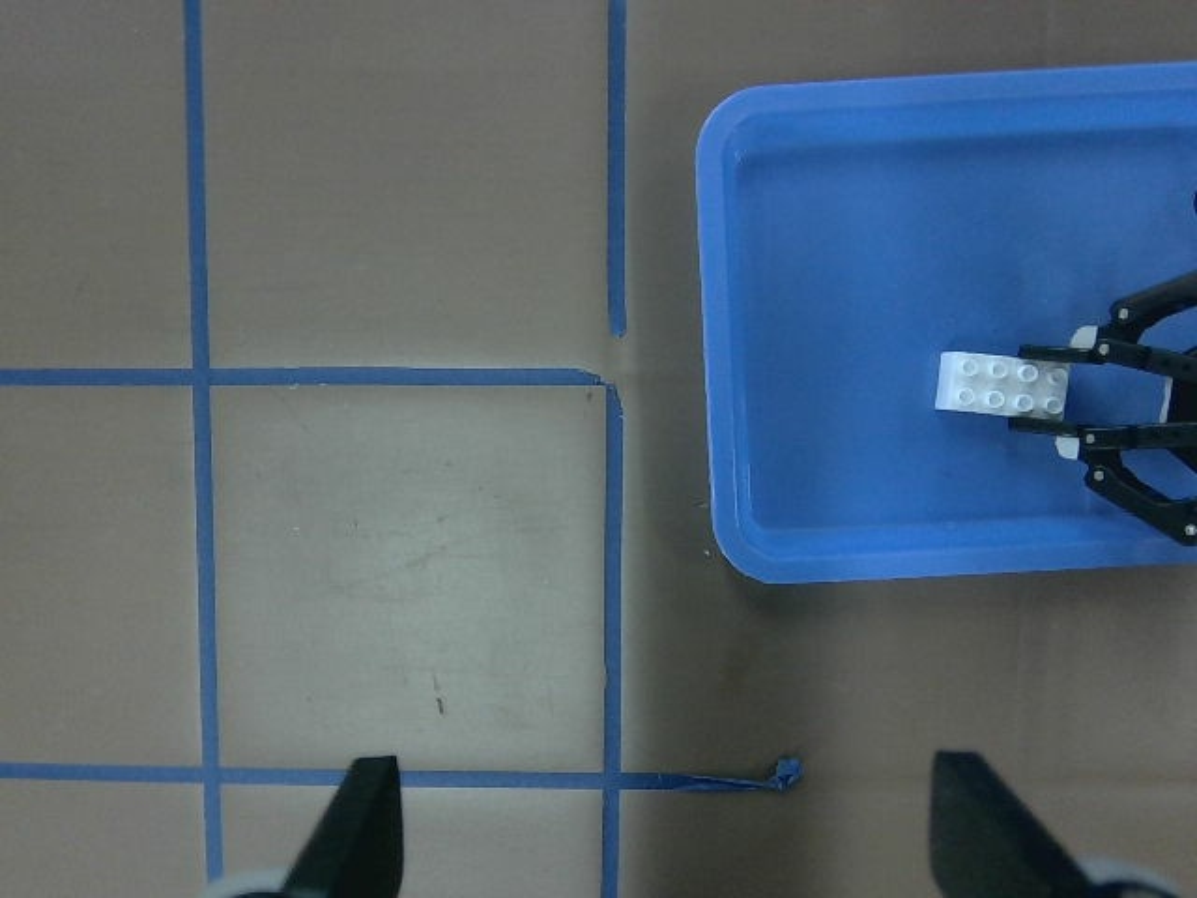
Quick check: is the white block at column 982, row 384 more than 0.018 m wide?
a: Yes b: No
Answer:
a
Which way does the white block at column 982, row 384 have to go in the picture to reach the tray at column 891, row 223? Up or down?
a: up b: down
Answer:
a
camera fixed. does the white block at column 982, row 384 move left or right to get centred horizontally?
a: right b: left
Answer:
b
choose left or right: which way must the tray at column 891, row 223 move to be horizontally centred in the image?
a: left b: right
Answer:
a
